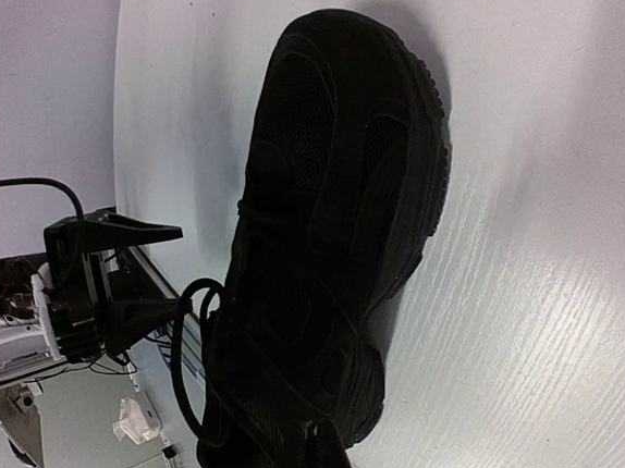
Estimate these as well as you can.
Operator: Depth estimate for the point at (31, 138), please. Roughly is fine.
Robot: Roughly 49 cm.
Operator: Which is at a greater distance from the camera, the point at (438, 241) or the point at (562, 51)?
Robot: The point at (438, 241), I'd say.
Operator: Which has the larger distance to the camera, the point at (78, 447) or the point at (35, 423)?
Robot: The point at (78, 447) is the farther one.
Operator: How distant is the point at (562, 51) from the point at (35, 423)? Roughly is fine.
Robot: The distance is about 118 cm.
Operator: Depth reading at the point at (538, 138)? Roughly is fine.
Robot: Around 13 cm.
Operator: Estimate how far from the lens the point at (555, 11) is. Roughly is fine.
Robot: Roughly 11 cm from the viewpoint.
